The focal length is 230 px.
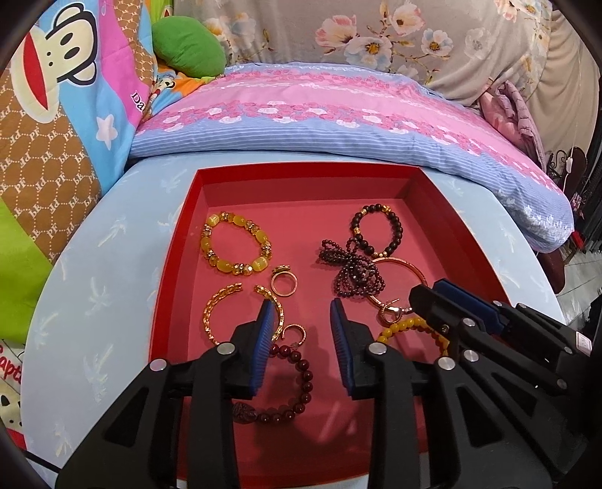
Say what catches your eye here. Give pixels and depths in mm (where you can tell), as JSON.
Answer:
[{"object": "gold cuff", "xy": [222, 316], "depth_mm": 161}, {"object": "gold bangle", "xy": [405, 269]}]

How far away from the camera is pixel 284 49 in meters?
0.756

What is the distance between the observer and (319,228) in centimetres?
22.4

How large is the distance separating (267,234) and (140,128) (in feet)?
1.254

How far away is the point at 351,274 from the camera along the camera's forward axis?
0.187 meters

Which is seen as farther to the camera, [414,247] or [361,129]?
[361,129]

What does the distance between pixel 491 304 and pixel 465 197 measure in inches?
10.23

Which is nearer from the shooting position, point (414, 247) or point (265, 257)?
point (265, 257)

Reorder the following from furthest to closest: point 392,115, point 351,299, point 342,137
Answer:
point 392,115
point 342,137
point 351,299

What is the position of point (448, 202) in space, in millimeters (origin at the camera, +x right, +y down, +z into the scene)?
(142, -40, 189)

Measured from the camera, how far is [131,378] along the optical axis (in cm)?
11.8

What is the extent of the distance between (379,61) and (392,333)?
1.146m

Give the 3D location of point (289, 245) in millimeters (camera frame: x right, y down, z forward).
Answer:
(-11, 1, 208)

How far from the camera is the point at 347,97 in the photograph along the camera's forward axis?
484 millimetres

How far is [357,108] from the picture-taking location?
42.2 cm

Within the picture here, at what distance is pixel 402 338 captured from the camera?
0.507 ft

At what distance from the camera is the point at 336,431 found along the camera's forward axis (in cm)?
11.1

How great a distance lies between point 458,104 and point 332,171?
1101 millimetres
